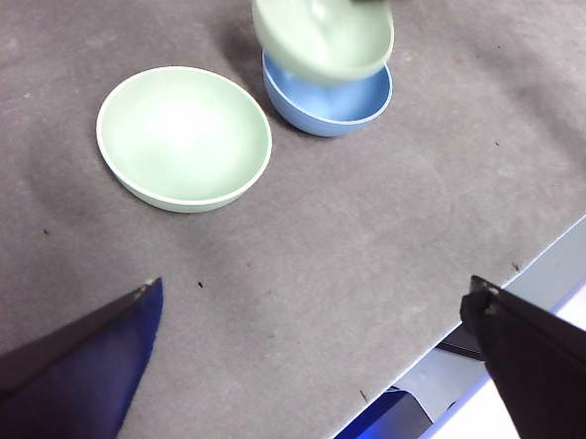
remaining gripper advance to the blue bowl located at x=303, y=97 - 38.4 centimeters
end effector lateral offset to the blue bowl - left by 1.4 centimeters
